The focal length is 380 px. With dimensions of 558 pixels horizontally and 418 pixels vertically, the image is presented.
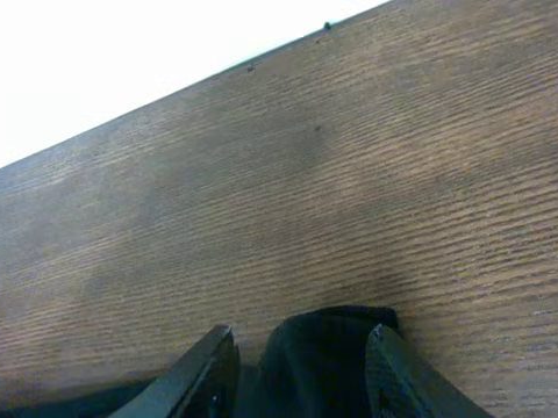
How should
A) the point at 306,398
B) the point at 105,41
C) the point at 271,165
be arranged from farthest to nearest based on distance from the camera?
the point at 105,41 > the point at 271,165 > the point at 306,398

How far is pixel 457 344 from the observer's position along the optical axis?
0.121m

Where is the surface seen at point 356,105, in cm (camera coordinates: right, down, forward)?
(3.6, -4.8, 17.0)

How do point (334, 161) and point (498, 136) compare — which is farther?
point (334, 161)

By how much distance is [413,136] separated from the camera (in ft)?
0.502

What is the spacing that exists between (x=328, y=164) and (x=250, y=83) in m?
0.072

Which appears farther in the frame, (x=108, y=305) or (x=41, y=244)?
(x=41, y=244)

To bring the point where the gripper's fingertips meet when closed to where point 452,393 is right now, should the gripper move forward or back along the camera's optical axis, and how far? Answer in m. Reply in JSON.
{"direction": "back", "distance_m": 0.035}

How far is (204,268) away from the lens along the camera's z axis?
0.177 m

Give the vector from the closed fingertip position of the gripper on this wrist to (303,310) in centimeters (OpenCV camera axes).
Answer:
(0.5, 0.6, 5.4)

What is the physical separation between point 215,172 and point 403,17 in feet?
0.388

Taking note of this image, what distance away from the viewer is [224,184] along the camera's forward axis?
188 millimetres

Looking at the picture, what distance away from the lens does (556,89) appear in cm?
13.4

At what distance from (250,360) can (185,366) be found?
8.7 cm

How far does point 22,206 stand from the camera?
25.9cm

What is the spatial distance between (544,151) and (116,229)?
203 mm

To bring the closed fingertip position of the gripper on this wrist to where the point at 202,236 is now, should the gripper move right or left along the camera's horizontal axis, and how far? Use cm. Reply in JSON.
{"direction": "left", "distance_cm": 4.1}

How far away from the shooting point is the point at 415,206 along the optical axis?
5.62 inches

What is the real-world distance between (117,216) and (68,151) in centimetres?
8.0

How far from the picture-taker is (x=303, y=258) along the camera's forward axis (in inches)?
6.16

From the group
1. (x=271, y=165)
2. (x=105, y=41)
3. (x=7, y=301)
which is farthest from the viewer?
(x=7, y=301)

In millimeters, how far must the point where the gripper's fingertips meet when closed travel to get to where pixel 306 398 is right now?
45

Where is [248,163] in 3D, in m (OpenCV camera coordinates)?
(-0.015, -0.023, 0.186)

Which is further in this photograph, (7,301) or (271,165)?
(7,301)

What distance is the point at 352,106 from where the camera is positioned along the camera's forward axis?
0.561ft

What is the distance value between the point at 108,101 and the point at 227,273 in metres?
0.145

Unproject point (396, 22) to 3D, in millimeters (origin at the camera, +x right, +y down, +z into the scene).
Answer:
(57, -89, 176)
